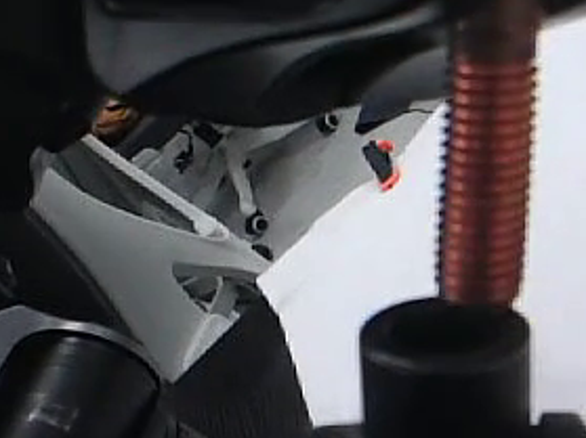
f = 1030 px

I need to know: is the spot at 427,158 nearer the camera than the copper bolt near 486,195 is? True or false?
false
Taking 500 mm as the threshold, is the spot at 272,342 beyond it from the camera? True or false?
true
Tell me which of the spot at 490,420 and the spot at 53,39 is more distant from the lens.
the spot at 53,39
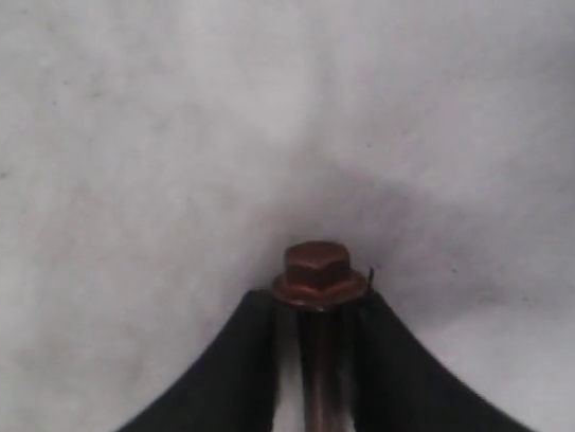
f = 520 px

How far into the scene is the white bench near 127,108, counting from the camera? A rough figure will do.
119 mm
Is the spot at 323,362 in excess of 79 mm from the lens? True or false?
true
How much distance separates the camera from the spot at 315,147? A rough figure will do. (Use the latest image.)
123 mm
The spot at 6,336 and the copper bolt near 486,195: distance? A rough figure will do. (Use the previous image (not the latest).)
420 mm
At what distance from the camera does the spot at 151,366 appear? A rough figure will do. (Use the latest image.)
130 mm
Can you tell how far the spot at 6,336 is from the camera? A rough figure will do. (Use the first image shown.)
495 mm
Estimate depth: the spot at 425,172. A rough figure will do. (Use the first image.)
717 mm
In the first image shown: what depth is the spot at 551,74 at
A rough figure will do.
660 mm
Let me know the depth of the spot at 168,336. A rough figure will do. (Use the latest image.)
129 mm
